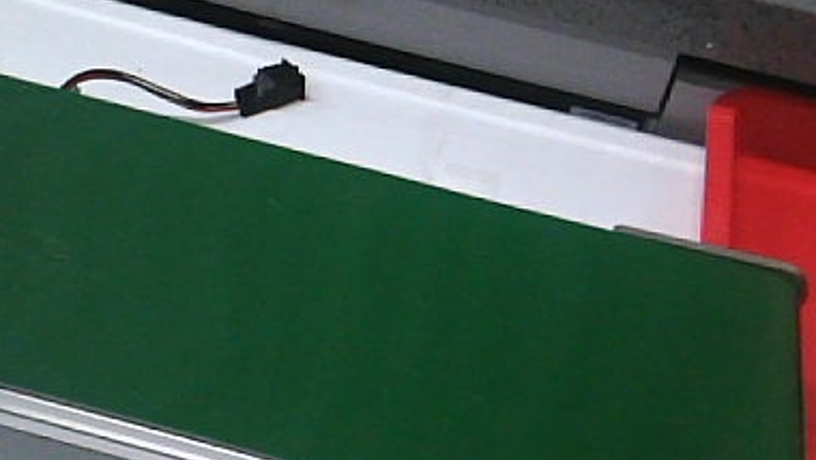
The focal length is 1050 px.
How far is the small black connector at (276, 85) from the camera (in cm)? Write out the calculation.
Physical span ≈ 3.9 cm
Edge pixels: (235, 99), (304, 76)
Span in pixels = √((304 − 235)² + (99 − 76)²) = 73 px
Distance from the camera = focal length × physical span ÷ span in pixels = 1050 × 3.9 ÷ 73 = 56.1 cm
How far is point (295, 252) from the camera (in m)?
0.397
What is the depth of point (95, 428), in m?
0.341
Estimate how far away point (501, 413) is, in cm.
35.8
